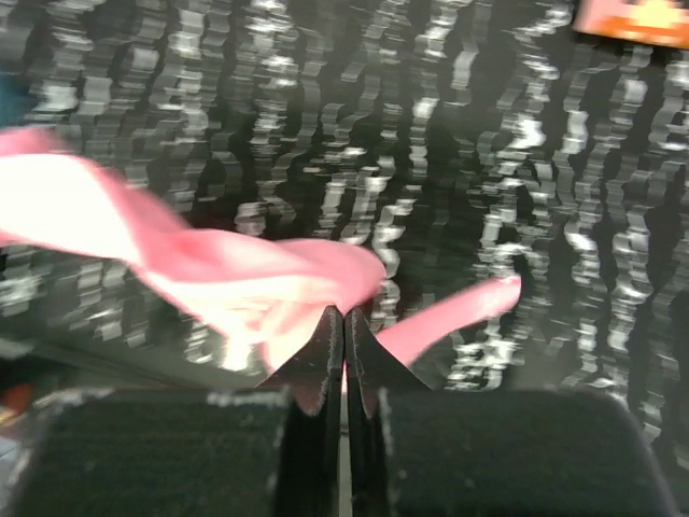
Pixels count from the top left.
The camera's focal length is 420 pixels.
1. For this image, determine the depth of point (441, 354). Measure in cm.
Estimated at 48.5 cm.
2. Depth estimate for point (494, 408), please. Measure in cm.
Maybe 3.3 cm.
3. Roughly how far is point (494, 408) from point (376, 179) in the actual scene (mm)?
They're about 486 mm apart.
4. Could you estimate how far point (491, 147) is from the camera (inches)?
I'd say 19.5 in.
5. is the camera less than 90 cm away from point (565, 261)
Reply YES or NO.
YES
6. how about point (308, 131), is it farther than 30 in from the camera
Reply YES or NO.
NO
